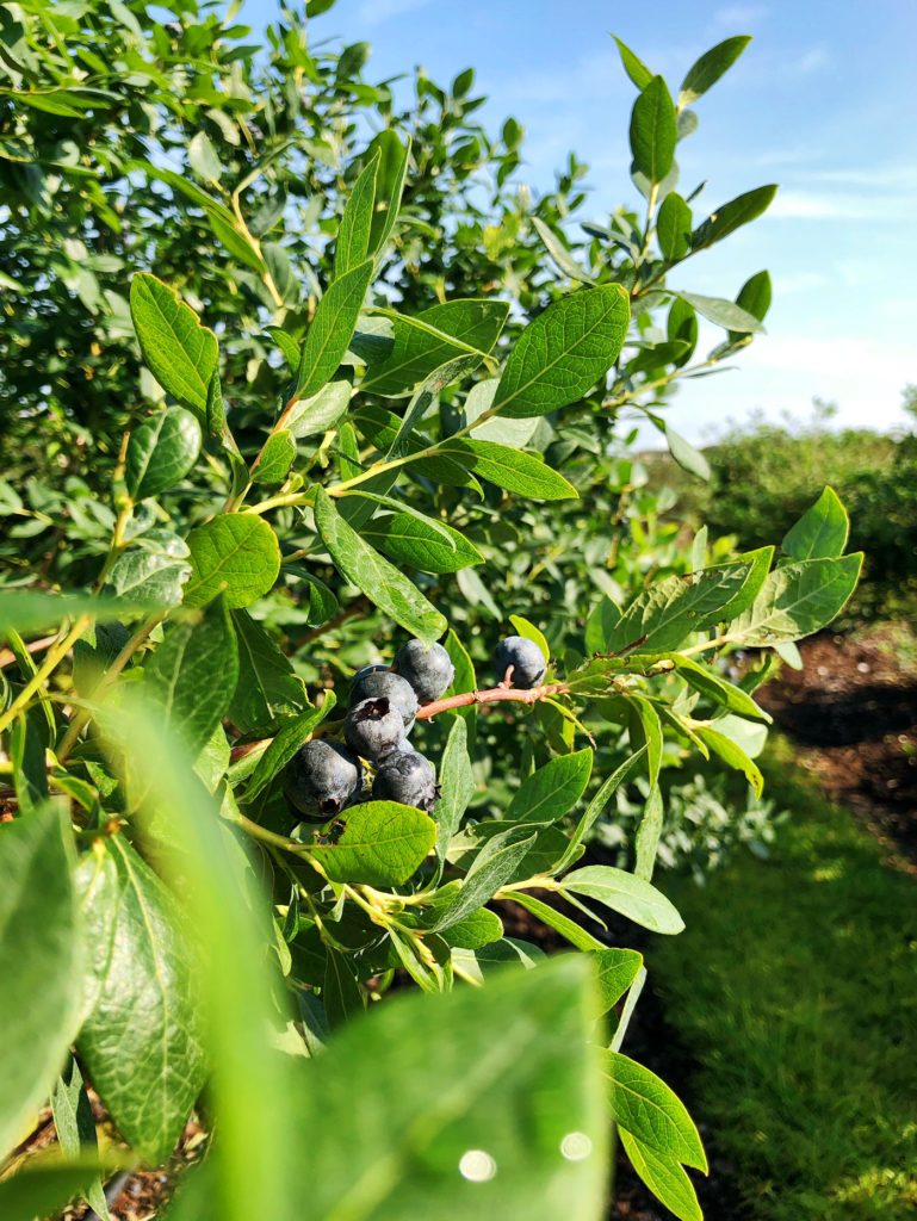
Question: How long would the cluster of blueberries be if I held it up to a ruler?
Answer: About 5.7 centimetres

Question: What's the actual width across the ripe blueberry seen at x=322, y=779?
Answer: About 1.5 centimetres

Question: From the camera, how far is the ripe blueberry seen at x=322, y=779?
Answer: About 20.1 centimetres

